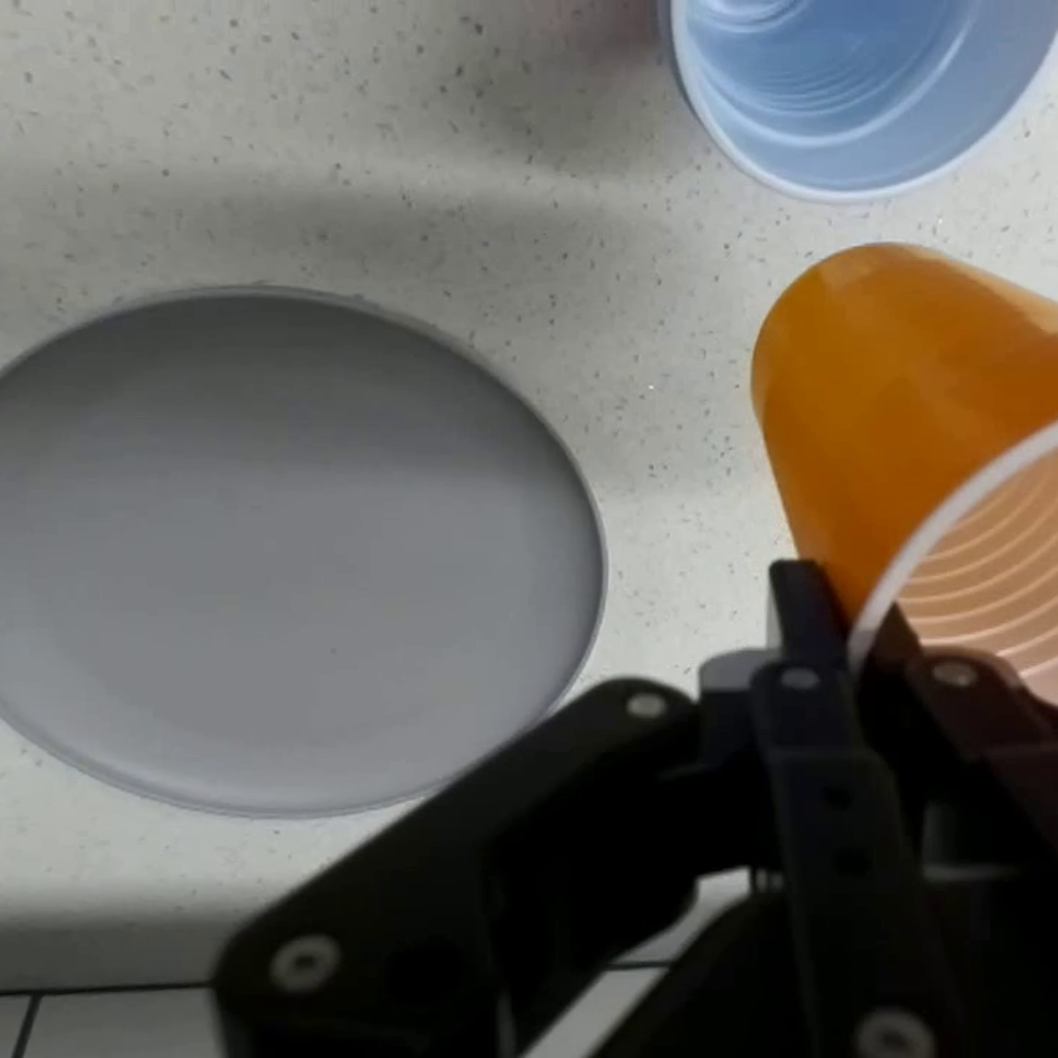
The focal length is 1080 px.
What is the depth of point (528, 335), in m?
0.407
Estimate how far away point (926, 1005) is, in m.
0.073
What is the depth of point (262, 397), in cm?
40.2
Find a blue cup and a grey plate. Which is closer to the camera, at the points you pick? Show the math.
Blue cup: pixel (848, 93), depth ≈ 29.2 cm
Grey plate: pixel (260, 545), depth ≈ 43.9 cm
Depths: 29.2 < 43.9
Closer: blue cup
